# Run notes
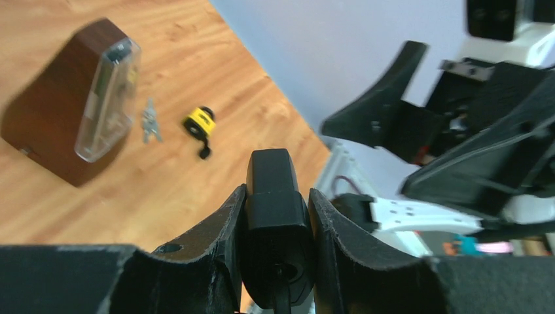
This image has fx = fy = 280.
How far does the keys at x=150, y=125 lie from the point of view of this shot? 0.439 metres
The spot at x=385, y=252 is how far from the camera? 0.070 metres
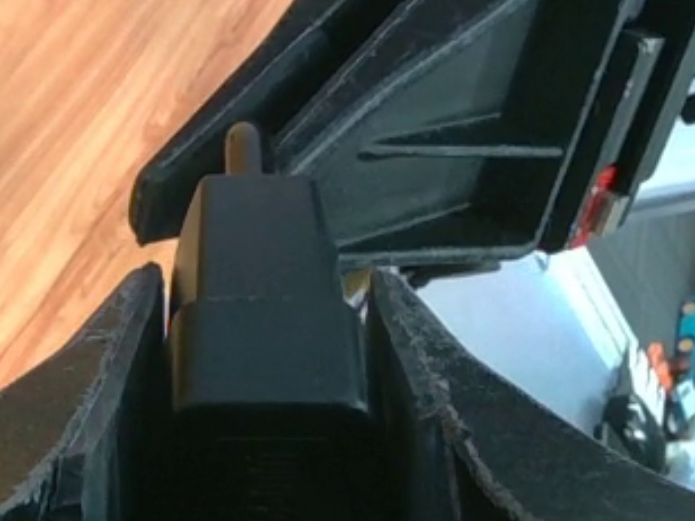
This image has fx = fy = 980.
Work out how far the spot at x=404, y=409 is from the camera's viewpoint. 0.097 metres
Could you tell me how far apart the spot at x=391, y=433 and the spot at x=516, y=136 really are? 0.123 metres
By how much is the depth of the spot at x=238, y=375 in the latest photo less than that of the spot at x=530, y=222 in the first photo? 0.335 metres
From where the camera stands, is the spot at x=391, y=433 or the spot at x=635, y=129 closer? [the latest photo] the spot at x=391, y=433
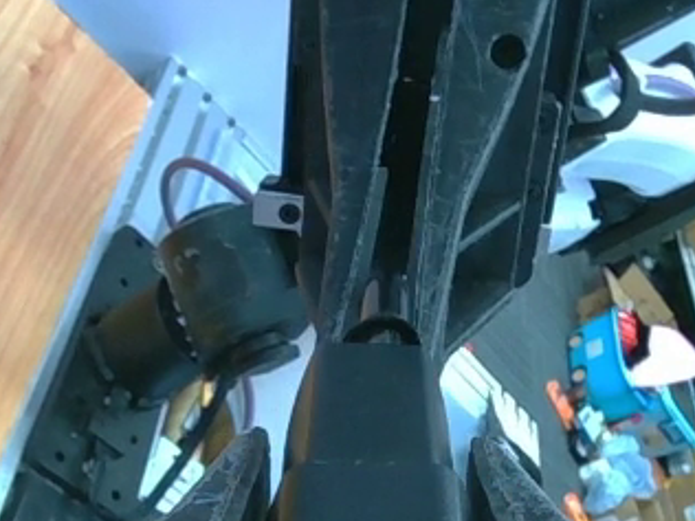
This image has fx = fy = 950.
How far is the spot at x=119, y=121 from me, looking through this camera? 0.699 metres
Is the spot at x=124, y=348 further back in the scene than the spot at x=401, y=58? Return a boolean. true
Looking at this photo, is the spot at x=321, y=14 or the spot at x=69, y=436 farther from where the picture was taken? the spot at x=69, y=436
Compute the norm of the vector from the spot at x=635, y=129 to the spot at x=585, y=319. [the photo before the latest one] 0.762 metres
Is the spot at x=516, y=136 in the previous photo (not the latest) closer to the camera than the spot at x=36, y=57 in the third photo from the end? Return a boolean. true
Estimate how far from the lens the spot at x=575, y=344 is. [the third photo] 3.960 metres
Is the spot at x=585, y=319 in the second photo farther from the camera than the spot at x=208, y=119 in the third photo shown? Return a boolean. true
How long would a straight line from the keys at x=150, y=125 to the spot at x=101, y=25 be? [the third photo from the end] 0.223 metres
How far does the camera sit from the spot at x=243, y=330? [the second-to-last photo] 0.111 metres
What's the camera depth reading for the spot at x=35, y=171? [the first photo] 0.323 metres
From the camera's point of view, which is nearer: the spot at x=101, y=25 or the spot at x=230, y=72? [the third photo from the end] the spot at x=101, y=25
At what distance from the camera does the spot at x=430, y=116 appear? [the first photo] 0.241 metres
